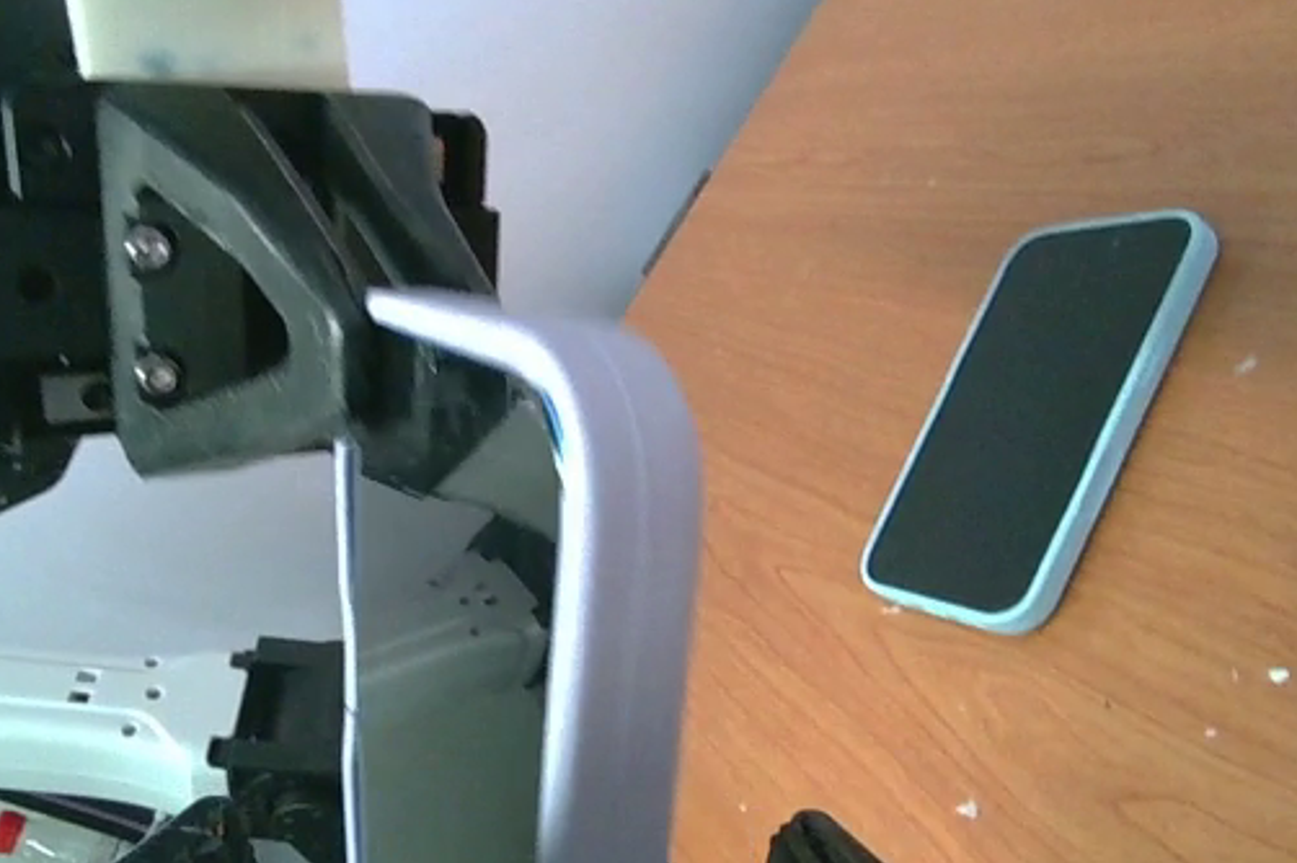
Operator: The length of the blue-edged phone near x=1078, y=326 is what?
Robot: 152 mm, roughly.
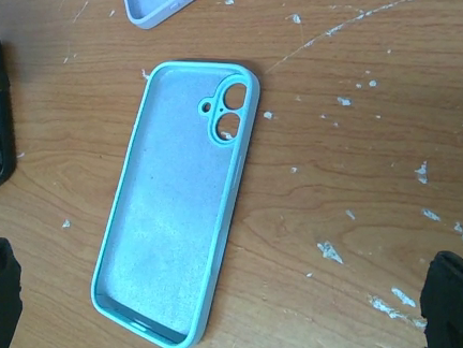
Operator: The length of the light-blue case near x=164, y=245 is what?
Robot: 152 mm, roughly.
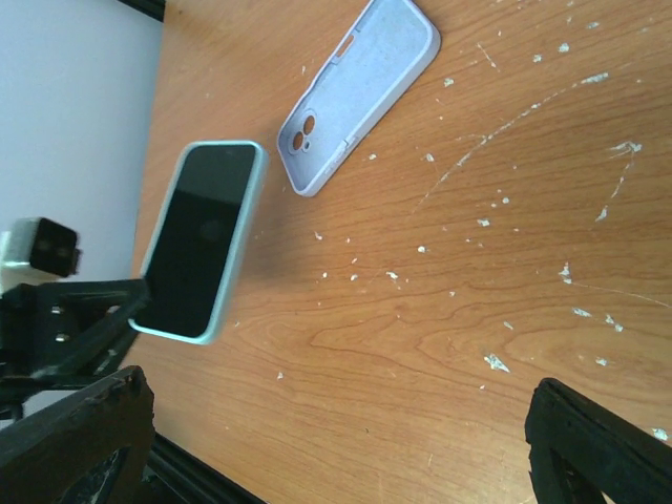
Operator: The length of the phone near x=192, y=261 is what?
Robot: 150 mm, roughly.
